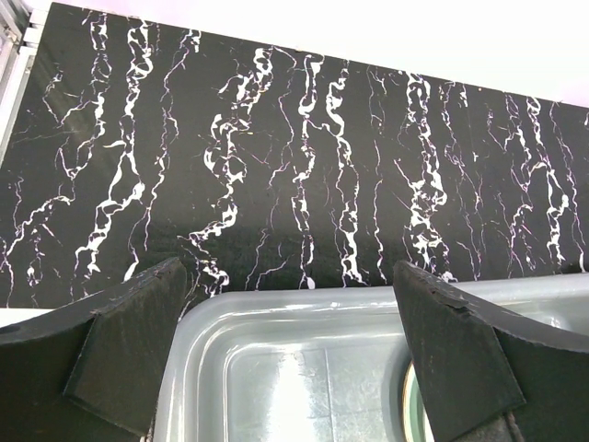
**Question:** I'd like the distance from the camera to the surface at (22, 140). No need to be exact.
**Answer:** The distance between the lens and the surface at (22, 140) is 39 cm.

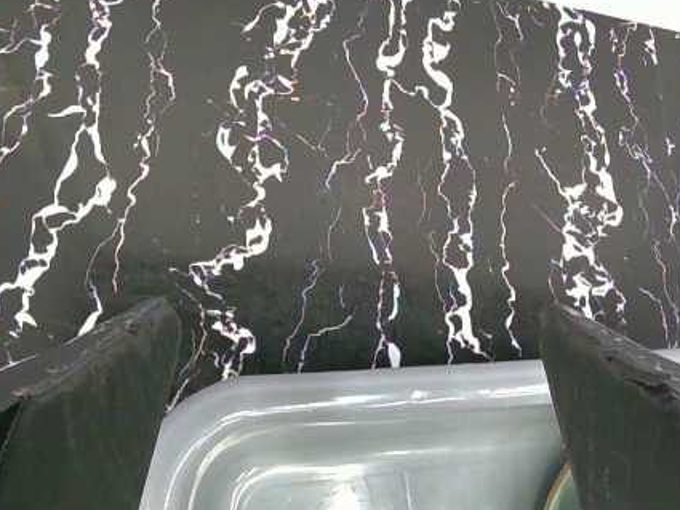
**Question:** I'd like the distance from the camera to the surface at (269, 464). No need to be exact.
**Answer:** The distance between the lens and the surface at (269, 464) is 38 cm.

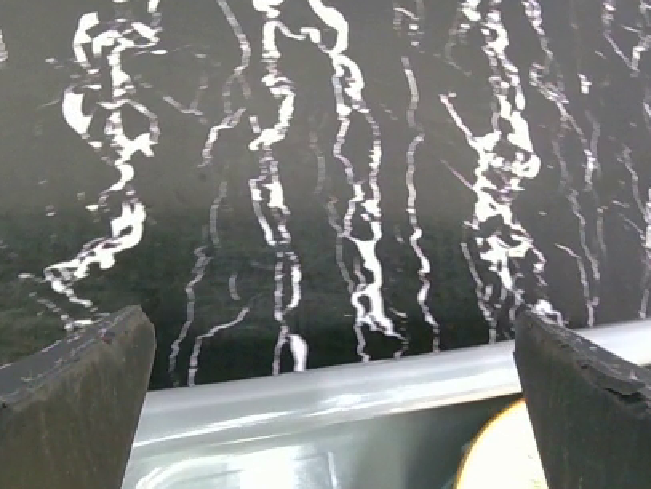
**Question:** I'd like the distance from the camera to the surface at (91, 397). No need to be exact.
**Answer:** The distance between the lens and the surface at (91, 397) is 11 cm.

